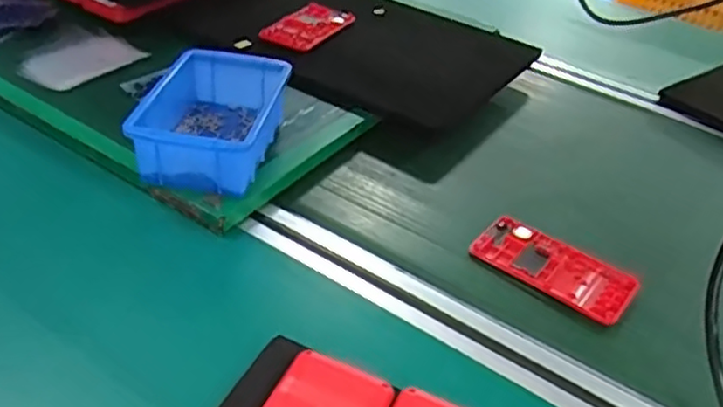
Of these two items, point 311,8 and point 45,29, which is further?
point 311,8

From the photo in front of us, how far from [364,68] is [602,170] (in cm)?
26.5

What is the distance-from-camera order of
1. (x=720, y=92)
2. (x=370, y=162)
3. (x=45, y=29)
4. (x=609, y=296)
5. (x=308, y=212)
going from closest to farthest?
(x=609, y=296) → (x=308, y=212) → (x=370, y=162) → (x=45, y=29) → (x=720, y=92)

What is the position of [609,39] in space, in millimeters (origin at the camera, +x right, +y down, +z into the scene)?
(433, -287, 1167)

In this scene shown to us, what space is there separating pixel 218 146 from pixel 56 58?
293 millimetres

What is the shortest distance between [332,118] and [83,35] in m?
0.300

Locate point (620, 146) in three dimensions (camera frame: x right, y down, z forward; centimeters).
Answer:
(26.8, -5.9, 69.0)

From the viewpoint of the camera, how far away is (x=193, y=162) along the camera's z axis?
511 mm

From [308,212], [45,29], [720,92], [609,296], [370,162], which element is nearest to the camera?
[609,296]

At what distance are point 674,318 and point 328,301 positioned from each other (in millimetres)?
259

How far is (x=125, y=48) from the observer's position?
0.711 m

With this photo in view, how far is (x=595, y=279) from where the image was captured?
512 mm

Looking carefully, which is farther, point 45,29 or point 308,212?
point 45,29

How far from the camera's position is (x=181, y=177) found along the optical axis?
522mm

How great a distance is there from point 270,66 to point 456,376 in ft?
1.026

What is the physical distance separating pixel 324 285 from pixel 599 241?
0.236 m

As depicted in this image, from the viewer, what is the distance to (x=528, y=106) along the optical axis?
0.736 metres

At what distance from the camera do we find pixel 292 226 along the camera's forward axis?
534 millimetres

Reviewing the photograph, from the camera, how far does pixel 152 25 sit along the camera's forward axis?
773 mm

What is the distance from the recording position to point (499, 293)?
0.507 meters

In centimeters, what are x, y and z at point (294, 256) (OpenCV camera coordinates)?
(-5.2, 4.1, 52.3)

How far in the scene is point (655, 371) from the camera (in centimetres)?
45.9

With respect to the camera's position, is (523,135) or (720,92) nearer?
(523,135)
